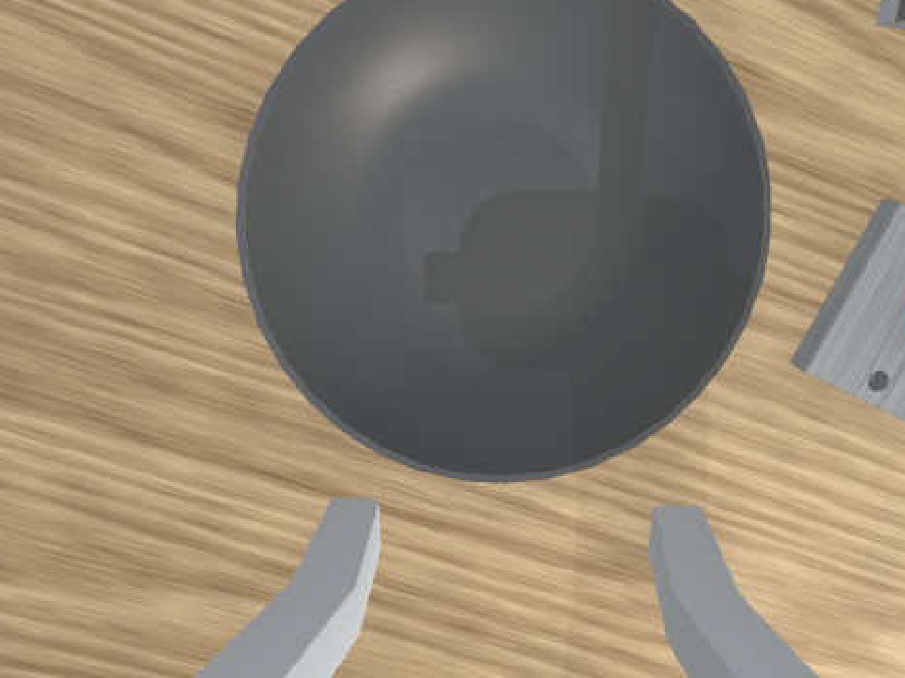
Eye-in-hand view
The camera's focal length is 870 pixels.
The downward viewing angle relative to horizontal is 75 degrees.
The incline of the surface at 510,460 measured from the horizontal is 66 degrees.
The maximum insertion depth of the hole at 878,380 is 1.1 cm.
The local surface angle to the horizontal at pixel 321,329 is 49 degrees.
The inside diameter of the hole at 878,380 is 0.9 cm.
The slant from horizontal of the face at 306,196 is 44 degrees.
